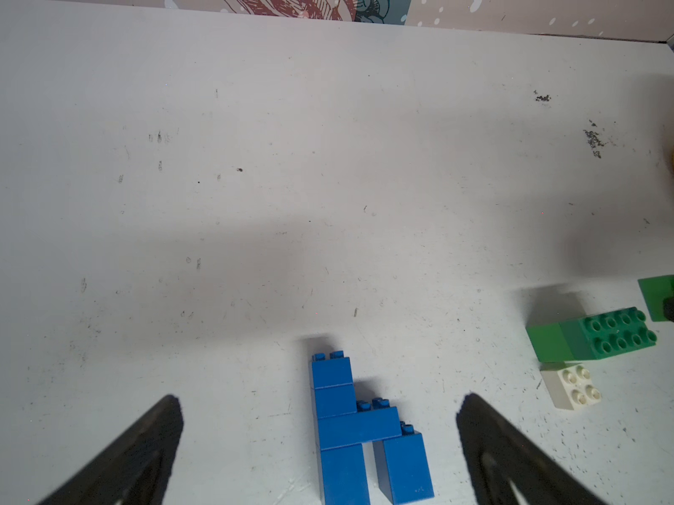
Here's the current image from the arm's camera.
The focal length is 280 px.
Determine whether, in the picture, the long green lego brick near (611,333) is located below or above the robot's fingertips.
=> Above.
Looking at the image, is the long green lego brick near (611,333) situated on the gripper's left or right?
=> Right.
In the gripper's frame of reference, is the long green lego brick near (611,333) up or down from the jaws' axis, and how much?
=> 8.2 cm down.
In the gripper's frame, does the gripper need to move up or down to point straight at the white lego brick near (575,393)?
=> Down.
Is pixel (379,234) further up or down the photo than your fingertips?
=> Up.
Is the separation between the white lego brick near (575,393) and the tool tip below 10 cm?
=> No
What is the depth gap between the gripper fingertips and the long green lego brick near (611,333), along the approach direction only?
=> 12.0 cm.
